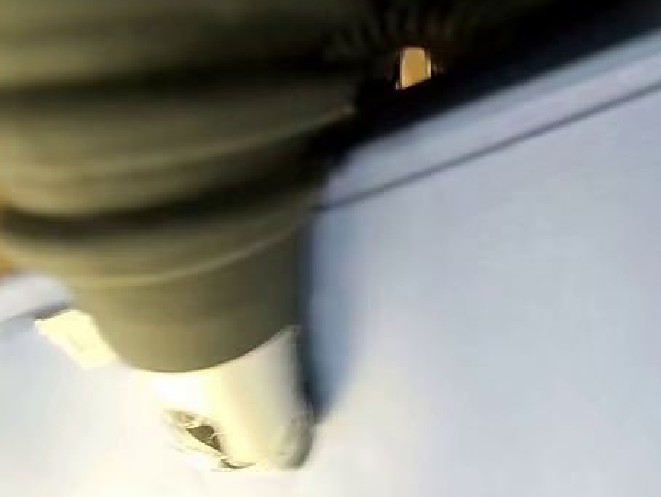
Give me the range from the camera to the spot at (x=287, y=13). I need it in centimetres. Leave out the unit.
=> 7.6
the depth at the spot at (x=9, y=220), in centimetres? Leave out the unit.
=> 9.5
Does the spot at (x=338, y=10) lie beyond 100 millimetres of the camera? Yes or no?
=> no
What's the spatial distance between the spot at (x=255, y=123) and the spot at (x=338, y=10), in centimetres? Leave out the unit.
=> 2.4
